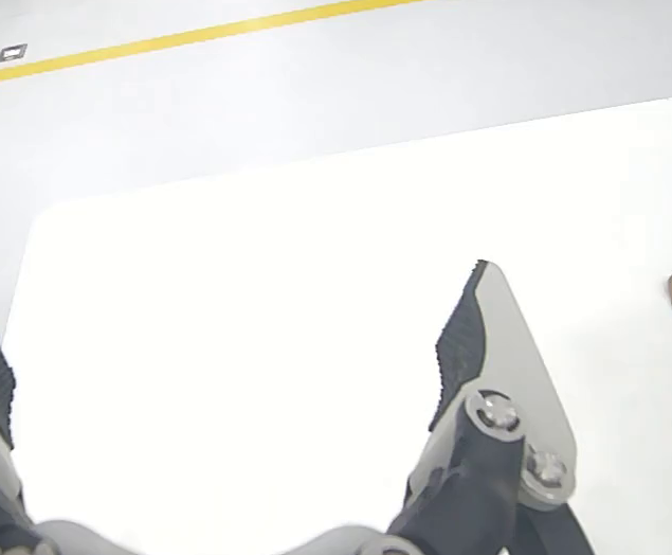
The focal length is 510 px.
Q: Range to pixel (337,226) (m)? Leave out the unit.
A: 0.42
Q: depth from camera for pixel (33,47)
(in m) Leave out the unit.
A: 1.86
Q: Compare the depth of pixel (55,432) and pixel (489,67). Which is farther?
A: pixel (489,67)
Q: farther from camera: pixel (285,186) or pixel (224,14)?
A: pixel (224,14)
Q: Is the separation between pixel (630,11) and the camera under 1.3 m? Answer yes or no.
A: No.
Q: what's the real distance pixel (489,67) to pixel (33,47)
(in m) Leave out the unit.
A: 1.78
